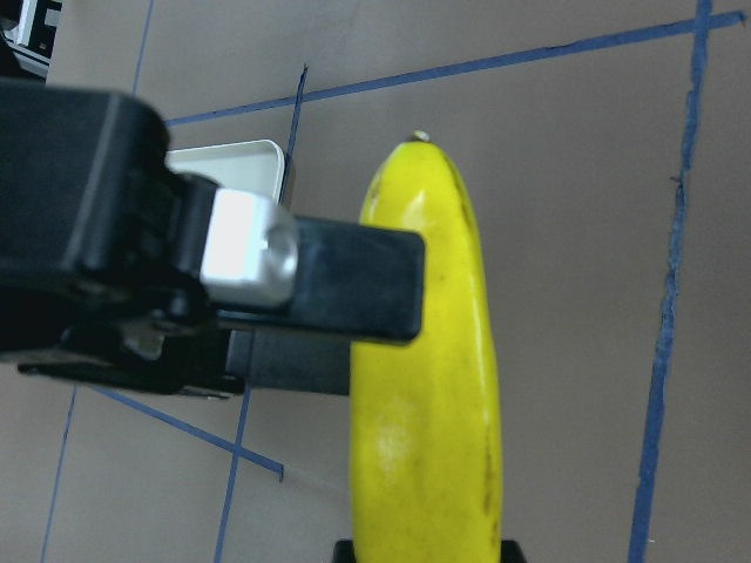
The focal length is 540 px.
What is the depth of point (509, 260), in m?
0.428
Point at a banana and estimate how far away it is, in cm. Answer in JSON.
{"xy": [426, 487], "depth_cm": 13.0}
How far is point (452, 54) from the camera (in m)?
0.495
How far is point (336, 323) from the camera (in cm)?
12.2
